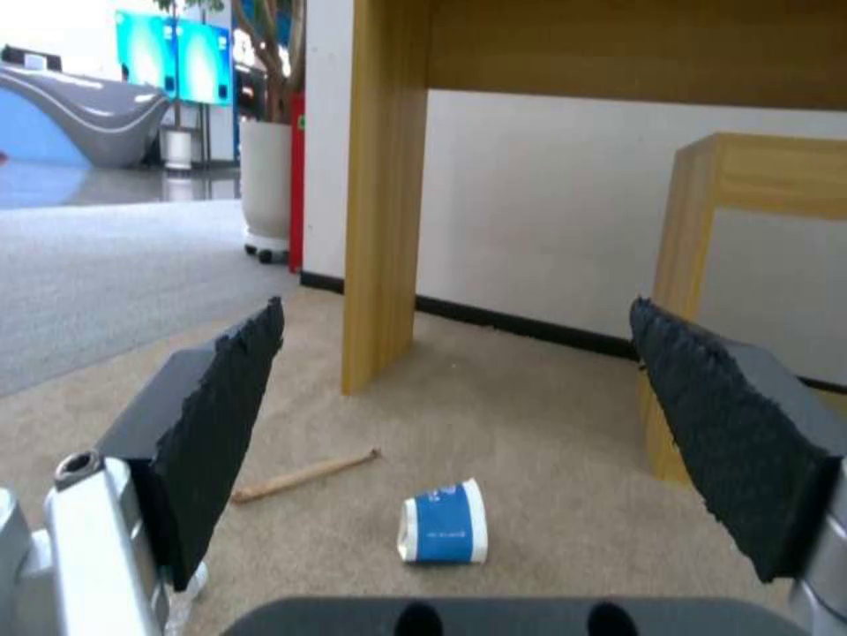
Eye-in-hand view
range to the cup seen at x=443, y=523 (centimeters) = 59.2
the stick seen at x=304, y=475 distance from lens (centimeters) = 71.3
the cup seen at x=443, y=523 span (centimeters) = 12.2
